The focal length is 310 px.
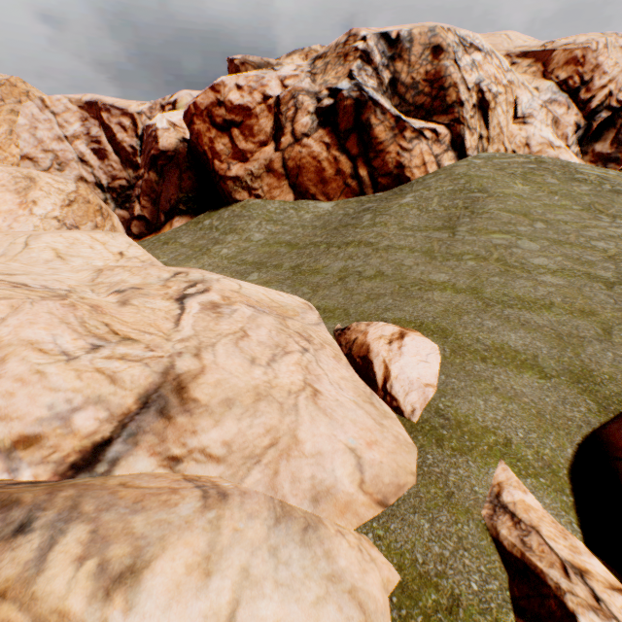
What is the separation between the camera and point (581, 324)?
29.1 ft

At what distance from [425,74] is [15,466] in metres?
35.4

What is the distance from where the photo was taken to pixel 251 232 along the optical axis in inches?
957

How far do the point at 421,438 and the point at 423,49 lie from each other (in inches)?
1322

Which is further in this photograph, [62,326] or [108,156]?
[108,156]

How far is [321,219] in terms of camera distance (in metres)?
24.7

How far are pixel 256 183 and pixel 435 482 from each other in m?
28.4

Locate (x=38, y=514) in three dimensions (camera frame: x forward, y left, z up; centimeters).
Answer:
(353, 309, -231)

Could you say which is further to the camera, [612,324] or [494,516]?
[612,324]

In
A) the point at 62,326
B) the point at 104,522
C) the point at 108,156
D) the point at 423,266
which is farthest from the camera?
the point at 108,156

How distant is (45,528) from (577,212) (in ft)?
77.6

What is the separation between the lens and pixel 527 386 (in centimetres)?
725

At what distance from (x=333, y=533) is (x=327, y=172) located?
27989mm

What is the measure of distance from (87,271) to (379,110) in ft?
82.2

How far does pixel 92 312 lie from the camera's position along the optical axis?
7.78 meters

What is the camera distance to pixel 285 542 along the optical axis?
13.5 ft

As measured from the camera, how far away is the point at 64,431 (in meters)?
5.41

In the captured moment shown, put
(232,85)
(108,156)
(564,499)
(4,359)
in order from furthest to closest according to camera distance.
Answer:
(108,156)
(232,85)
(4,359)
(564,499)

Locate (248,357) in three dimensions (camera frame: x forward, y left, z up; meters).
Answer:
(7.39, 1.49, -1.10)

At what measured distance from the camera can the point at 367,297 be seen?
12203mm

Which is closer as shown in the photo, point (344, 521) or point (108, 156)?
point (344, 521)

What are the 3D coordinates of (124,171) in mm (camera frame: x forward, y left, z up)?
(46031, 27547, 20642)

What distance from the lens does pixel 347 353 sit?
9.40 meters
